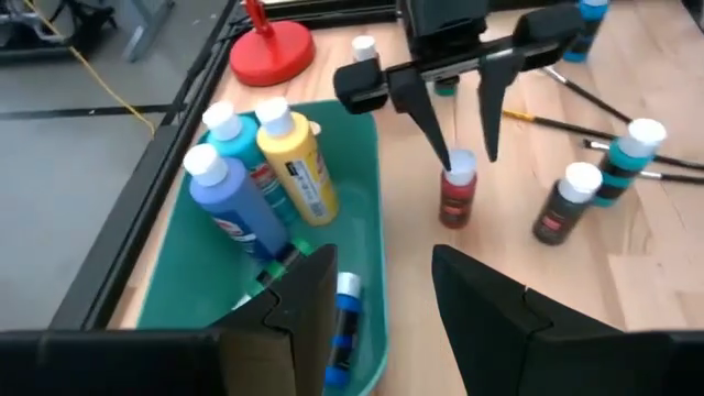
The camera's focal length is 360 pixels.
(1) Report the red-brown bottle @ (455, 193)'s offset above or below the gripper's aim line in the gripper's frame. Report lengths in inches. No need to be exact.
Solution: Down by 2 in
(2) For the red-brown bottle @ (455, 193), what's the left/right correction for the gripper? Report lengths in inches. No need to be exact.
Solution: Right by 3 in
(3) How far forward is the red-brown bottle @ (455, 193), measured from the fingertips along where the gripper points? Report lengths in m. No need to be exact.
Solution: 0.22 m
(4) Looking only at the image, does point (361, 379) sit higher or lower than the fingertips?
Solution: Lower
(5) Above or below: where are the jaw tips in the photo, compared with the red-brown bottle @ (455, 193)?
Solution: Below
